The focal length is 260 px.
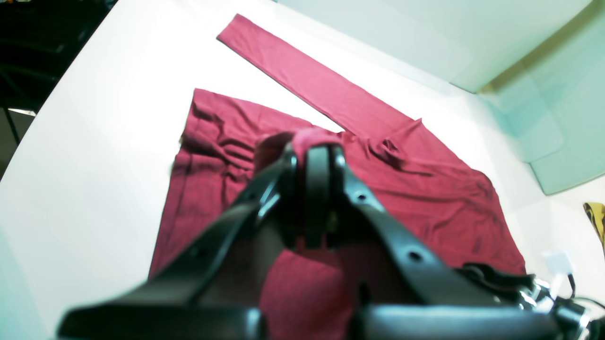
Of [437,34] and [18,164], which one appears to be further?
[437,34]

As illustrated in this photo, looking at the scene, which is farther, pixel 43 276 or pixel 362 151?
pixel 362 151

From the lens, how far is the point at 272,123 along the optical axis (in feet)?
1.462

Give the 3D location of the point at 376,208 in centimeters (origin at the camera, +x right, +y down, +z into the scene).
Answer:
(2.2, 1.1, 8.0)

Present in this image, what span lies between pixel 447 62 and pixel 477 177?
32.7 centimetres

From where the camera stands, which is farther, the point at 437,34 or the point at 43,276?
the point at 437,34

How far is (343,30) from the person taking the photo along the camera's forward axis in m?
0.650

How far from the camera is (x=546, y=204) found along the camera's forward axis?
0.647 metres

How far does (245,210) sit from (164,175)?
0.322 metres

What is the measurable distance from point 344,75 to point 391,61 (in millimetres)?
179

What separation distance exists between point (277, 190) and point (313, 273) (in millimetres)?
309

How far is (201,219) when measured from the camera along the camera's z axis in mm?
340

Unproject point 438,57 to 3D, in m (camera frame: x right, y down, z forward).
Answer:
(0.349, -0.306, 0.677)

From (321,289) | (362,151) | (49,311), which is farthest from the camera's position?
(362,151)

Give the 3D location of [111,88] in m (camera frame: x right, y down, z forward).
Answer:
(-0.287, -0.125, 0.374)

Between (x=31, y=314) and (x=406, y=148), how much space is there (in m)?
0.595

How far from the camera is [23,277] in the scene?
0.837 feet

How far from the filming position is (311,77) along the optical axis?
0.535m

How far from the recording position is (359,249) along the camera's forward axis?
0.081 metres

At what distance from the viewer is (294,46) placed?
0.561 metres

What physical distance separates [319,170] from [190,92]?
0.395 m

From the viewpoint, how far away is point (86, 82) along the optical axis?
0.364 meters

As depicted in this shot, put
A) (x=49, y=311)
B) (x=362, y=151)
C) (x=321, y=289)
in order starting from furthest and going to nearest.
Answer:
(x=362, y=151)
(x=321, y=289)
(x=49, y=311)
